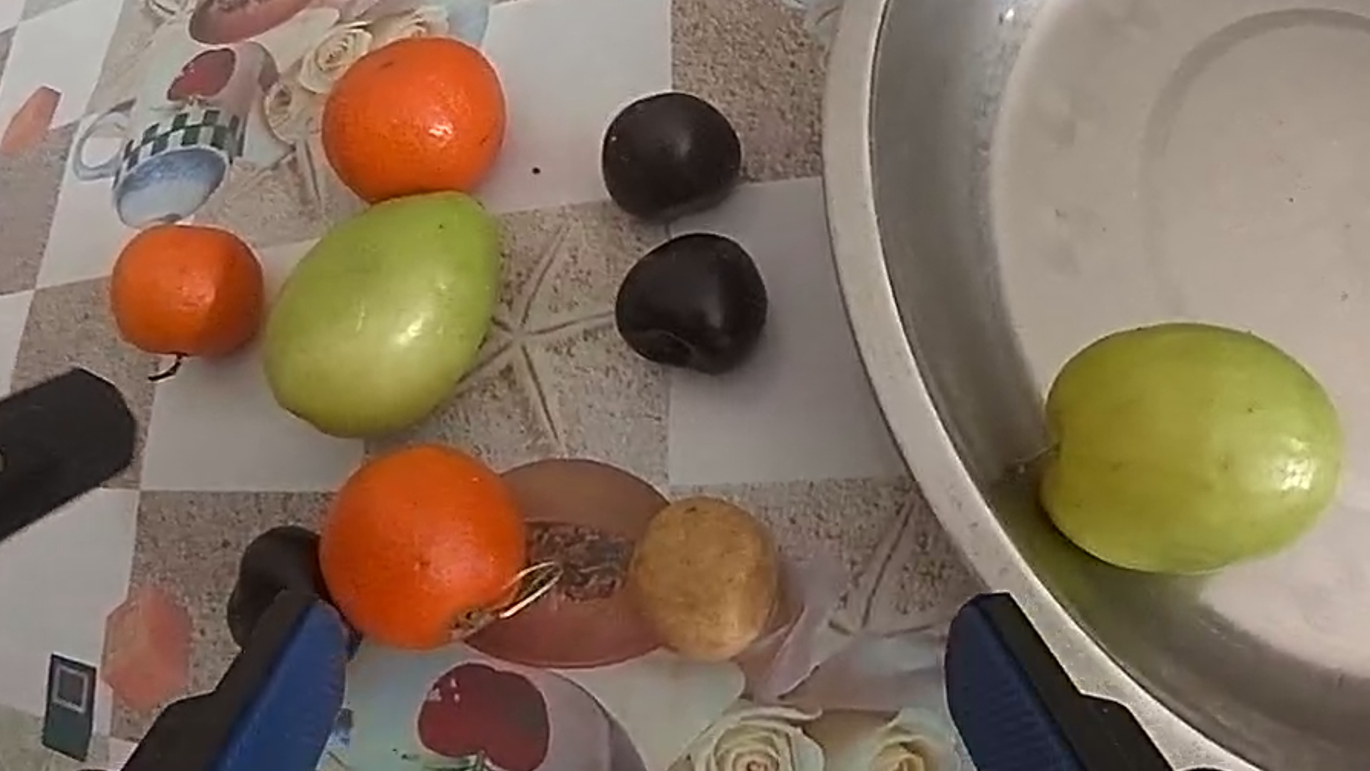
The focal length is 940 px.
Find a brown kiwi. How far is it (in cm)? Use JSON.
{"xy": [705, 566], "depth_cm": 14.5}
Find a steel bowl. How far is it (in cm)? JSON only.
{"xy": [1208, 34], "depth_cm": 17.1}
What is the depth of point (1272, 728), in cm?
11.3
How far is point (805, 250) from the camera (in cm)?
18.1
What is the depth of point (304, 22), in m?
0.25
